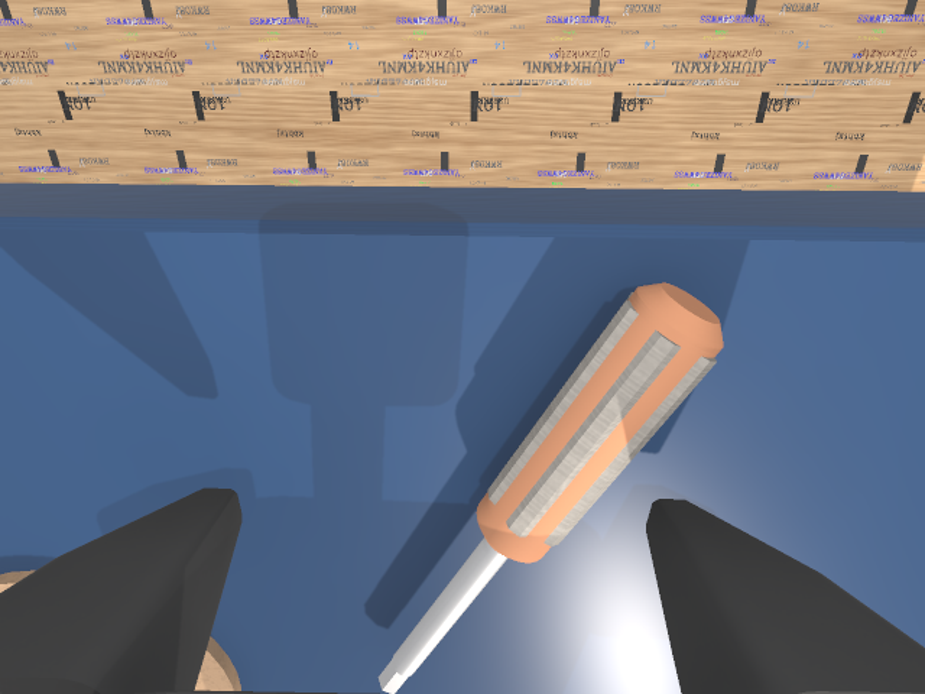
[request] Give the horizontal offset in the image from the fingertips to the screwdriver at <578, 447>. Answer in mm. Answer in JSON. Use signs: + is right.
[reply] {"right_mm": 25}
[request] Give the horizontal offset in the image from the fingertips to the surface at <334, 236>. Answer in mm. Answer in JSON. Positive means right.
[reply] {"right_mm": -20}
[request] Give the horizontal offset in the image from the fingertips to the surface at <35, 483>. Answer in mm. Answer in JSON. Use signs: + is right.
[reply] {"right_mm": -102}
[request] Give the horizontal offset in the image from the fingertips to the surface at <865, 317>. Answer in mm. Answer in JSON. Positive means right.
[reply] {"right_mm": 81}
[request] How much reach is still needed along the approach axis to get level with the surface at <334, 236>, in mm? Answer in JSON.
[reply] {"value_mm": 16}
[request] What's the depth of the screwdriver at <578, 447> in this frame, in mm? Answer in JSON.
[reply] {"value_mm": 110}
